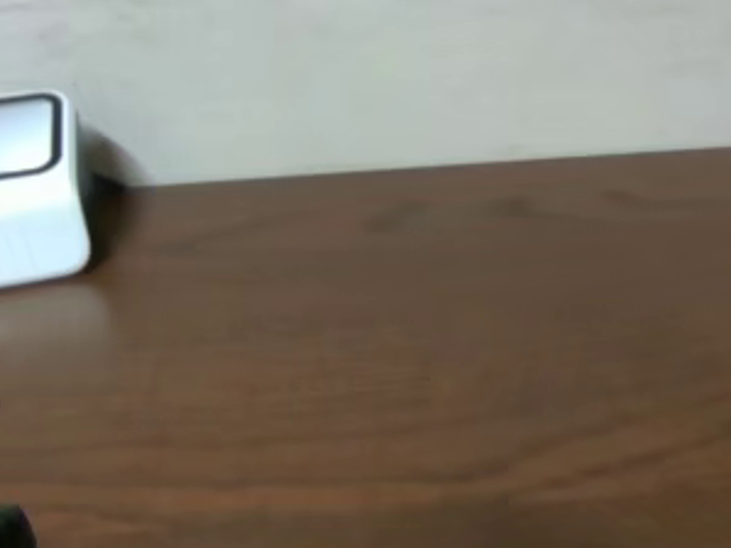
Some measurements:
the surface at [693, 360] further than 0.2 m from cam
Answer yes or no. yes
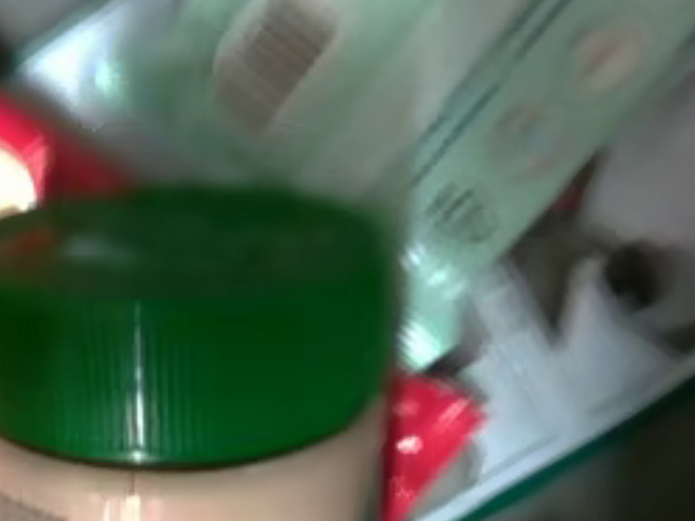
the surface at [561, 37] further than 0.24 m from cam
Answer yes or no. no
